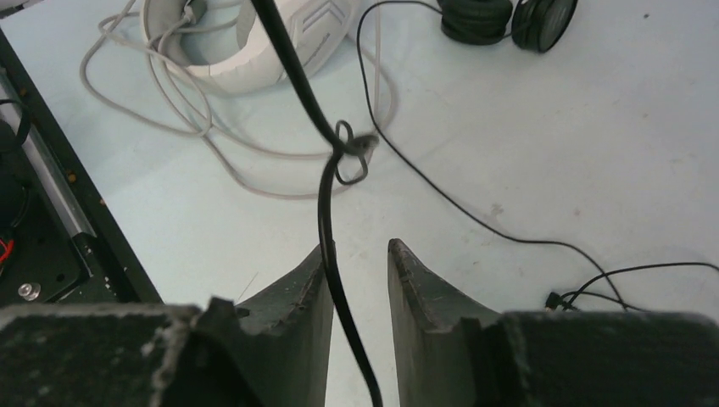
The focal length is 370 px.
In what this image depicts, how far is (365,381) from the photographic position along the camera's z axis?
0.264 metres

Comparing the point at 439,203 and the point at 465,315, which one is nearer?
the point at 465,315

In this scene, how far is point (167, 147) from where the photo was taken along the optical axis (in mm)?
344

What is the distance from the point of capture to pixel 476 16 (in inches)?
13.56

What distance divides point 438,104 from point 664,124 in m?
0.221

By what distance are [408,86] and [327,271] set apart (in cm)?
29.3

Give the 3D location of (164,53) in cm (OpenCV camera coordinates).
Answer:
(-18.1, -13.7, 33.0)

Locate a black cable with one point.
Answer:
(326, 212)

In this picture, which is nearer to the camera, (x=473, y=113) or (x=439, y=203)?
(x=439, y=203)

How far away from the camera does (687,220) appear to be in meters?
0.318

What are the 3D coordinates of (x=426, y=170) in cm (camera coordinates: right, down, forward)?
(5.9, -3.0, 33.4)

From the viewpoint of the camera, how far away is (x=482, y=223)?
1.017 ft

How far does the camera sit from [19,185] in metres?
0.310

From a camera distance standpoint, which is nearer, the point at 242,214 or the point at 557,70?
the point at 242,214

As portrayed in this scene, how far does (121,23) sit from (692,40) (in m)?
0.621

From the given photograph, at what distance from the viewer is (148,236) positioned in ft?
1.028

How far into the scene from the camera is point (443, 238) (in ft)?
1.022

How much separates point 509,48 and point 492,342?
41.6cm
